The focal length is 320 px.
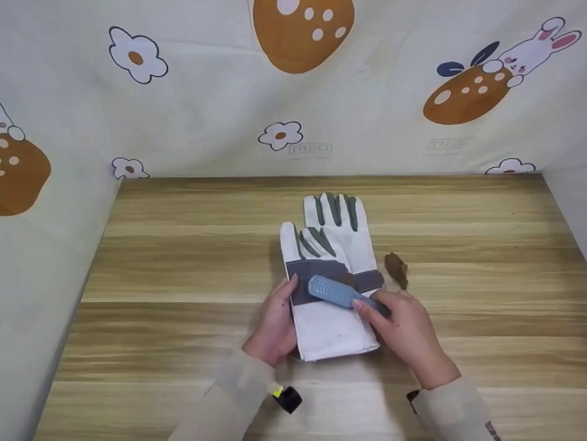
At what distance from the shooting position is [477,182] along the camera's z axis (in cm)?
75.1

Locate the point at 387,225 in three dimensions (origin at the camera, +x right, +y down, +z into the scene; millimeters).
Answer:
(201, 11, 690)

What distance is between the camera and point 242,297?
0.62 meters

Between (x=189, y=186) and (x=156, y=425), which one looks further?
(x=189, y=186)

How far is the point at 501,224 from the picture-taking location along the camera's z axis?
0.69 meters

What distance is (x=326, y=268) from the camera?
1.819 feet

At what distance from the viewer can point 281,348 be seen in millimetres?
478

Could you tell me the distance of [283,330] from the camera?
1.576 feet

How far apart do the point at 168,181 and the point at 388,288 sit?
560mm

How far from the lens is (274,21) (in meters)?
0.41

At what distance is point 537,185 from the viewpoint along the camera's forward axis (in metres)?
0.74

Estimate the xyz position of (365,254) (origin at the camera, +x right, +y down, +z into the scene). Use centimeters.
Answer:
(14.6, 6.9, 65.4)

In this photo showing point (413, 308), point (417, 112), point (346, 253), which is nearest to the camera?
point (413, 308)

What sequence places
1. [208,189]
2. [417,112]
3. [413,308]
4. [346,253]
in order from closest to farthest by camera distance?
[413,308], [417,112], [346,253], [208,189]

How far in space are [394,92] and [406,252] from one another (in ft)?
1.02

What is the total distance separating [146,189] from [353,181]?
497 mm

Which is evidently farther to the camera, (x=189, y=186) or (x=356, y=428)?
(x=189, y=186)

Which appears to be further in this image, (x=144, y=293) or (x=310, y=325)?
(x=144, y=293)

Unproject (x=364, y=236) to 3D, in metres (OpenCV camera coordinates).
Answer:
(0.149, 0.034, 0.676)

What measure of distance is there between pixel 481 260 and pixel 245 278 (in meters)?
0.47

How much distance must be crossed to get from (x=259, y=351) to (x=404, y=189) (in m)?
0.49

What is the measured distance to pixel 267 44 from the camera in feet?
1.41

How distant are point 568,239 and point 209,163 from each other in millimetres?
769
